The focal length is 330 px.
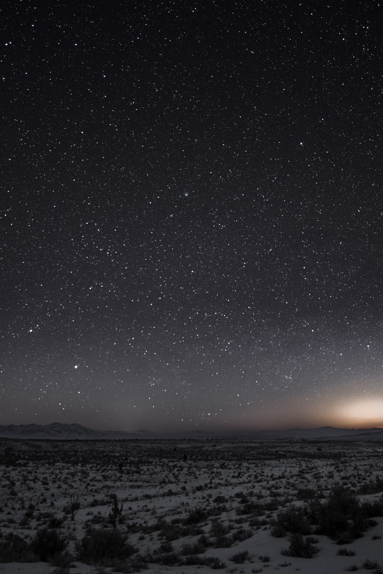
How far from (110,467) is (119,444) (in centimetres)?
5300

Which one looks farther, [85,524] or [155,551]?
[85,524]

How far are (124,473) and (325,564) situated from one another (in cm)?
2357

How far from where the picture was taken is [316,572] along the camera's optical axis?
6.95m

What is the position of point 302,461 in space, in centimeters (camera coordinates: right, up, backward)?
(1289, -2029, -3806)

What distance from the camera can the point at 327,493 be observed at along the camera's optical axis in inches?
619

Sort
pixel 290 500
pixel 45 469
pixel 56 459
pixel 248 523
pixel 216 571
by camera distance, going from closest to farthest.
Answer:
pixel 216 571, pixel 248 523, pixel 290 500, pixel 45 469, pixel 56 459

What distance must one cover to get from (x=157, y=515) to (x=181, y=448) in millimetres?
50622

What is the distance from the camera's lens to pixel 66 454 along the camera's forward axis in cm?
4577

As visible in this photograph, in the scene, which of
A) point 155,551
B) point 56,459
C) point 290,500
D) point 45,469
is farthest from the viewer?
point 56,459

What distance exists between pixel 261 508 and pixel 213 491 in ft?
24.3

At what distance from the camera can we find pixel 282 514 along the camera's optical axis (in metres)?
10.7

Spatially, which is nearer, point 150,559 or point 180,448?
point 150,559

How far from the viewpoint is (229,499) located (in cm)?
1659

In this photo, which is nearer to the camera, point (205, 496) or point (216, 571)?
point (216, 571)

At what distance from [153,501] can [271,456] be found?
110ft

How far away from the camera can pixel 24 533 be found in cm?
1143

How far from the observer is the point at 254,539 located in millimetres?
9556

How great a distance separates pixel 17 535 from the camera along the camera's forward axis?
11.0 meters

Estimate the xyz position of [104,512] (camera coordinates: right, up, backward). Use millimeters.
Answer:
(-3999, -10404, -15119)

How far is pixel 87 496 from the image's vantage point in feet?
61.4

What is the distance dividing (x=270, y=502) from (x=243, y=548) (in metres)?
5.87

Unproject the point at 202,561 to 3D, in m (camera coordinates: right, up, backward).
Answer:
(0.27, -6.84, -8.18)
